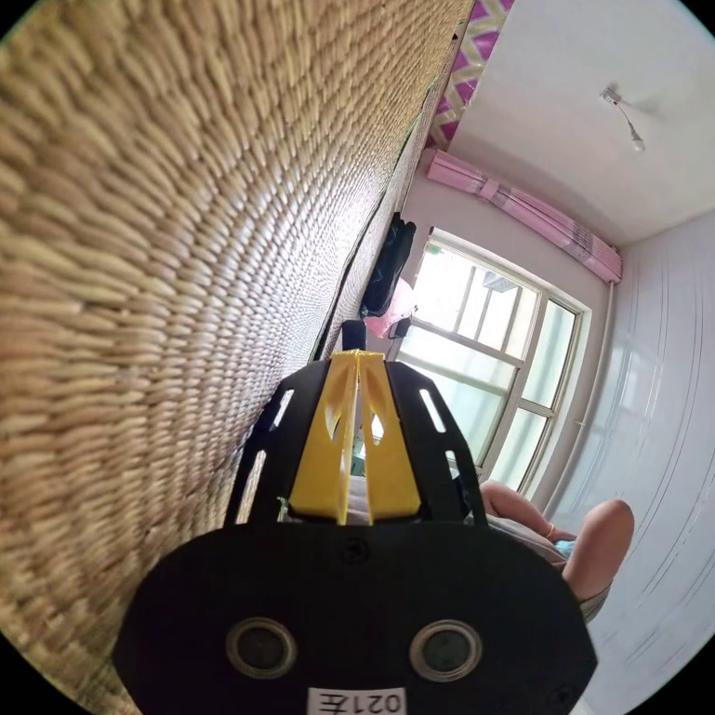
Q1. Depth check: is the spot at pixel column 588, row 305 in front of the spot at pixel column 508, row 158 from the camera's point of view?
A1. no

Q2. How far is the spot at pixel column 487, row 323 located from the spot at pixel column 550, row 374, in m? Roughly is fine.
A2. roughly 0.9 metres

Q3. Distance of the spot at pixel column 518, row 446 relative to the spot at pixel column 588, row 305, in m? Roughly is fine.
A3. roughly 1.6 metres

Q4. What's the distance to the spot at pixel column 518, row 446 from the camera position, in m? Roughly is fine.
A4. roughly 2.2 metres

